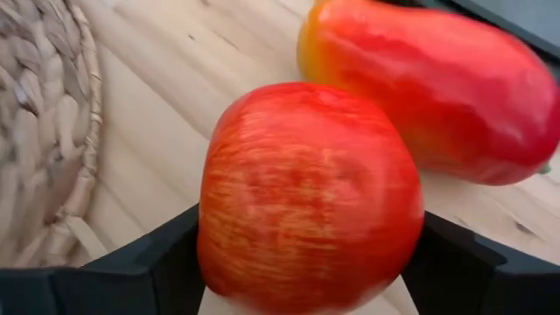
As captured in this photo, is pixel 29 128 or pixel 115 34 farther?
pixel 115 34

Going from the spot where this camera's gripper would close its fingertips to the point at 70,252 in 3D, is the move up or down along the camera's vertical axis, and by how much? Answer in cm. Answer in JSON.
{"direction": "down", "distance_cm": 2.7}

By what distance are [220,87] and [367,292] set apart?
137 millimetres

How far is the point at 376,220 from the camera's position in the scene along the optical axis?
6.8cm

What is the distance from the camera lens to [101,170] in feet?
0.51

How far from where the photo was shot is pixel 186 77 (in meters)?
0.17

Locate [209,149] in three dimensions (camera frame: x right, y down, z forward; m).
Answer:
(-0.020, -0.003, 0.082)

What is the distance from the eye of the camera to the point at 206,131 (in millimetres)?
161

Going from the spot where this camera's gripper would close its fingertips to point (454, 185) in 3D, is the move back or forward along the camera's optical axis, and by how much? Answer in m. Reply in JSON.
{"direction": "forward", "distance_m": 0.036}

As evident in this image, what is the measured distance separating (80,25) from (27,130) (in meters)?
0.08

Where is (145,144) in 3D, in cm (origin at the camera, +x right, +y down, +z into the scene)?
(-7.4, -0.8, 16.0)

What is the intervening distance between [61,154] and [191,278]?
11.7 centimetres

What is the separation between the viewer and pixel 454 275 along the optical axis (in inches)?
2.71

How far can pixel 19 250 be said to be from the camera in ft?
0.43

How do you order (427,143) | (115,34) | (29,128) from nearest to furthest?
(427,143) < (29,128) < (115,34)

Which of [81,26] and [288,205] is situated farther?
[81,26]

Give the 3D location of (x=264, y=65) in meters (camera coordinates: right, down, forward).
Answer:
(-0.008, -0.057, 0.175)

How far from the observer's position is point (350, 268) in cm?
6.7

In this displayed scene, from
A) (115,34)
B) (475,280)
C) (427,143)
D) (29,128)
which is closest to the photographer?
(475,280)

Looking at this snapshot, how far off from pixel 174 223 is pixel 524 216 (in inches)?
6.22

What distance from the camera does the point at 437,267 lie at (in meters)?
0.07

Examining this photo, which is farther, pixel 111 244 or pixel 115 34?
pixel 115 34

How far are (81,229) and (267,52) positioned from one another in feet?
0.46

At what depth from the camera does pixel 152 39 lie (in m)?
0.19

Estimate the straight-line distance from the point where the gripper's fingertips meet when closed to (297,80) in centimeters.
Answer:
8.9

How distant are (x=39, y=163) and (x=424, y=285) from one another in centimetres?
17.6

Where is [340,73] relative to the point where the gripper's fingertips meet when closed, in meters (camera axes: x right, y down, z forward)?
(0.017, -0.056, 0.016)
